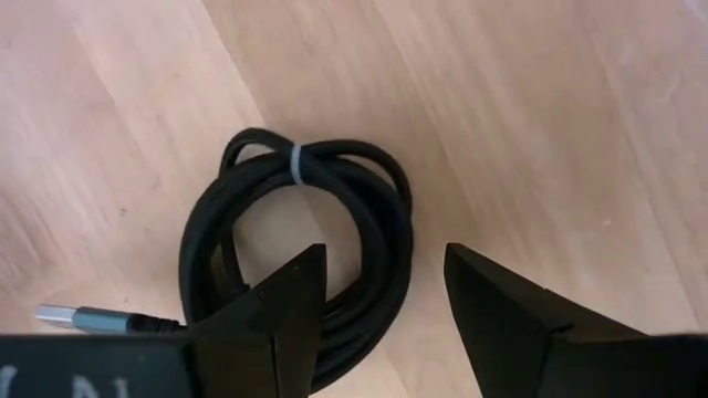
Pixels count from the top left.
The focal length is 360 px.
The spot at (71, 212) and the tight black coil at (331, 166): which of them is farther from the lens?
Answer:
spot at (71, 212)
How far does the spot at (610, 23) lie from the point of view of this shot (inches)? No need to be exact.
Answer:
4
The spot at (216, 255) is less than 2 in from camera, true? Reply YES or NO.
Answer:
NO
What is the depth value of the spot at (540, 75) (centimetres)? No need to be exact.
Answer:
10
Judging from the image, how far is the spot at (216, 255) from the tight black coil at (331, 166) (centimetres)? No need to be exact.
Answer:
5
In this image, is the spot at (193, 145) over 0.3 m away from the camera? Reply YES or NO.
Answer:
NO
